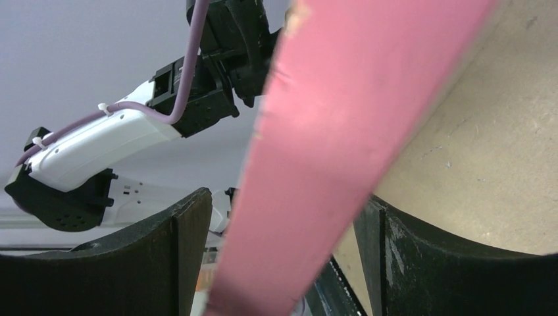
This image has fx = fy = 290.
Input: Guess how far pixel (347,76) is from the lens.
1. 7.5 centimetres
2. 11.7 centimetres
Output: 1. 7.5 centimetres
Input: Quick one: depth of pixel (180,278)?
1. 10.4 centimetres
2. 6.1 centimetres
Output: 1. 10.4 centimetres
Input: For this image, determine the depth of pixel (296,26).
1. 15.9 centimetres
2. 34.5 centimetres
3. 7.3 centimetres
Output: 3. 7.3 centimetres
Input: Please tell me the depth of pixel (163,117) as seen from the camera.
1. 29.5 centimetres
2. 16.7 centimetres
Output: 1. 29.5 centimetres
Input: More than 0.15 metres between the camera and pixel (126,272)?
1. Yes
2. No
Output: 2. No
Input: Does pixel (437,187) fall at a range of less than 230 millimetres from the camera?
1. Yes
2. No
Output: 2. No
